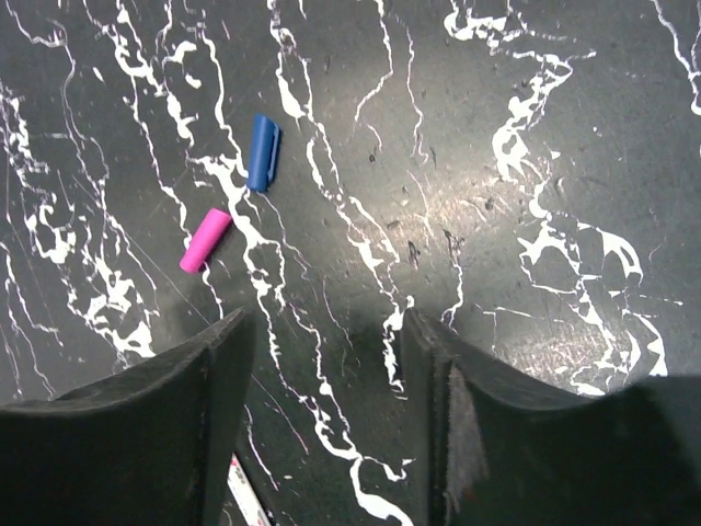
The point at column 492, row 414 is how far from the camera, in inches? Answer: 2.7 inches.
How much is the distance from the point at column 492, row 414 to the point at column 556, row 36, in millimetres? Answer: 220 millimetres.
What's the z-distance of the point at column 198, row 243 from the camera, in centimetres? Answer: 24.9 centimetres.
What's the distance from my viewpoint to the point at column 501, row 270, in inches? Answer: 8.8 inches.
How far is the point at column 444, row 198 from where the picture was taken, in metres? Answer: 0.229 metres.
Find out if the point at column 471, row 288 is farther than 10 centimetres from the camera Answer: Yes.
